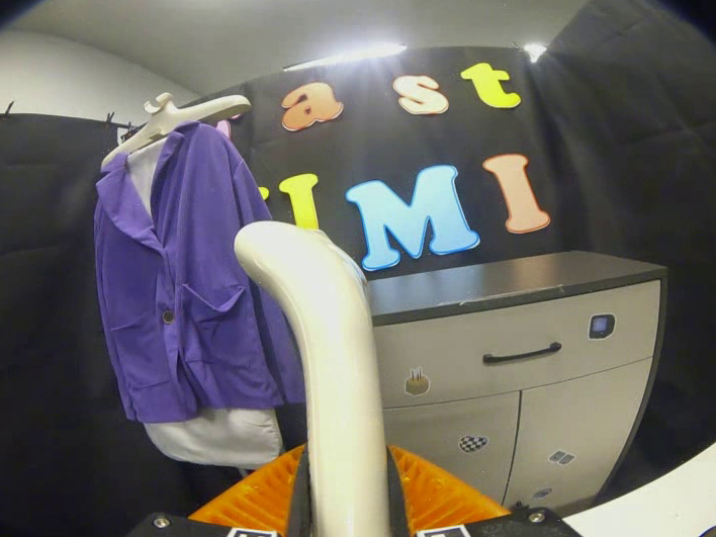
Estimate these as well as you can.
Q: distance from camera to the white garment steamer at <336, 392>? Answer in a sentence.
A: The estimated depth of the white garment steamer at <336, 392> from the camera is 0.119 m.
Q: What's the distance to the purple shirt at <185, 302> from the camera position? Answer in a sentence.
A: From the lens, the purple shirt at <185, 302> is about 0.461 m away.
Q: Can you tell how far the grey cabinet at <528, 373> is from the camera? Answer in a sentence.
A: Seen from the camera, the grey cabinet at <528, 373> lies at a depth of 0.387 m.
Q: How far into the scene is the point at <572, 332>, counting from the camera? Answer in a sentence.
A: The range from the camera to the point at <572, 332> is 0.372 m.
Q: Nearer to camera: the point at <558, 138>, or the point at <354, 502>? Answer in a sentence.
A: In the depth comparison of the point at <558, 138> and the point at <354, 502>, the closer one is the point at <354, 502>.
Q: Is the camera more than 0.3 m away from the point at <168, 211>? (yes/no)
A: Yes.
